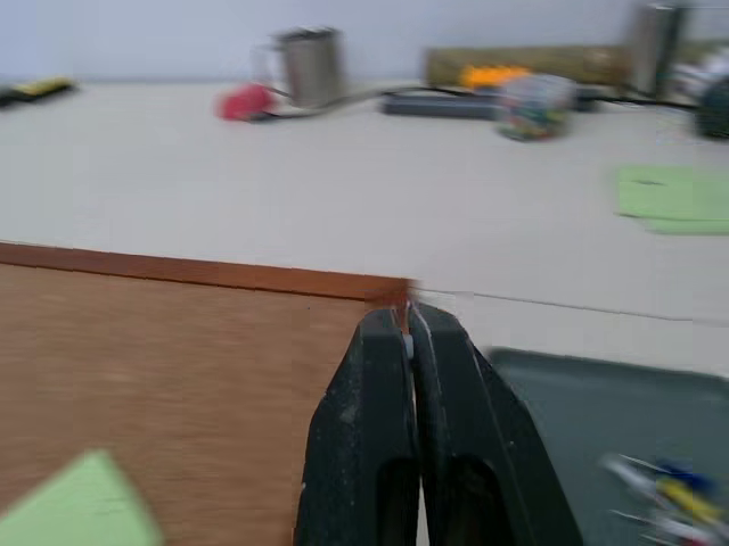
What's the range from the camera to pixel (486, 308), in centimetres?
About 22.0 centimeters from the camera.
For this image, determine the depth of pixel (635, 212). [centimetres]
It's 28.3 centimeters away.
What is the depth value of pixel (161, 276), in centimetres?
23.9 centimeters.
